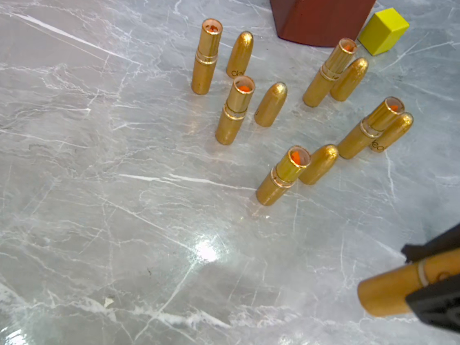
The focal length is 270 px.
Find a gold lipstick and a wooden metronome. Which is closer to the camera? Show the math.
Gold lipstick: pixel (206, 56), depth ≈ 22.7 cm
Wooden metronome: pixel (320, 2), depth ≈ 27.3 cm
Compare the depths: 22.7 < 27.3
Answer: gold lipstick
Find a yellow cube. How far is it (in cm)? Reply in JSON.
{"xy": [385, 27], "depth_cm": 29.5}
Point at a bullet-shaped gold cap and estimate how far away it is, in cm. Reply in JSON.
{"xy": [271, 104], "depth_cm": 23.9}
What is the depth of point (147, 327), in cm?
18.6
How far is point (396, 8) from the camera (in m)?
0.359
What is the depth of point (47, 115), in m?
0.232
